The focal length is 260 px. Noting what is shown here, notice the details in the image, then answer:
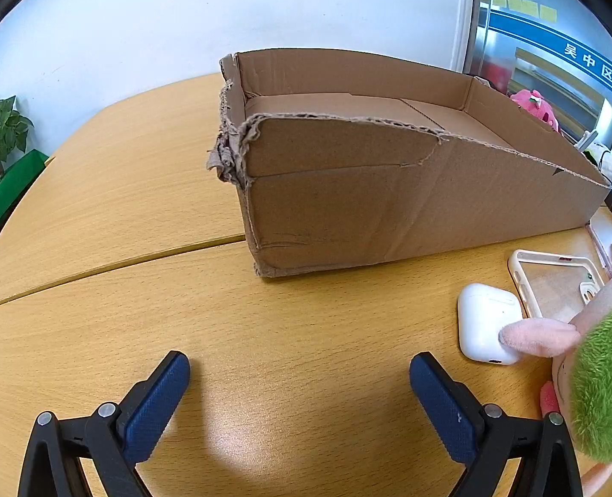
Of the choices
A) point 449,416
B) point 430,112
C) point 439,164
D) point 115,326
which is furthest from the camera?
point 430,112

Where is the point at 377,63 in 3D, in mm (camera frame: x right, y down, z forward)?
(114, -300, 336)

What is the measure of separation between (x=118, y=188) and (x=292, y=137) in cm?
22.8

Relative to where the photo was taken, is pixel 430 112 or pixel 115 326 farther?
pixel 430 112

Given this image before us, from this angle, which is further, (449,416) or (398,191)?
(398,191)

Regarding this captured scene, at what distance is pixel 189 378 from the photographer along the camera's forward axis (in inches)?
3.89

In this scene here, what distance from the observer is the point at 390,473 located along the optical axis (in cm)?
7.2

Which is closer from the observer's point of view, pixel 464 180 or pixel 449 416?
pixel 449 416

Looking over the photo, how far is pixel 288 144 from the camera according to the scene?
71 mm

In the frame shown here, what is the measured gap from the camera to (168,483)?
0.211ft

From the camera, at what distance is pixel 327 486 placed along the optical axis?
70mm

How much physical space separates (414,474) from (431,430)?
0.069ft

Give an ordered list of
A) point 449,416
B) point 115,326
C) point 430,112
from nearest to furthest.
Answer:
point 449,416 < point 115,326 < point 430,112

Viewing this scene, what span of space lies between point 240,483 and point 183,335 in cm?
7.4

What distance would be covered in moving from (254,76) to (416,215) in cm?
33.8

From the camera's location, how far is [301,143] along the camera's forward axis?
0.071m

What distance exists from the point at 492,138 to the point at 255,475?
499mm

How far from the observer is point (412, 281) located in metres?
0.138

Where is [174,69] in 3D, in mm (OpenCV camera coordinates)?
(-399, -574, 604)

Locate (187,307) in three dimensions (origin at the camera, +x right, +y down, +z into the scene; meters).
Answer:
(-0.061, 0.029, 0.124)

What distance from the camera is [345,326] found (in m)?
0.119

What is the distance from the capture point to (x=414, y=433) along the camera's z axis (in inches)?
3.29

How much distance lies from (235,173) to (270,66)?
0.336m
